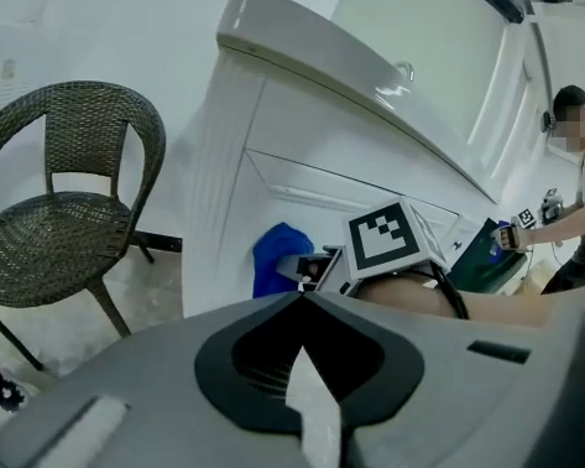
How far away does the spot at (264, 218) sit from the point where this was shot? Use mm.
247 mm
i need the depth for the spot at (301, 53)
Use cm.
11 cm
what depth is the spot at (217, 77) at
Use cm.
13 cm
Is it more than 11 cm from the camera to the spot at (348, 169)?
Yes
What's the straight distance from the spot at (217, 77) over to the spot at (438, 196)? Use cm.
45 cm
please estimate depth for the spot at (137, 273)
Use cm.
65 cm
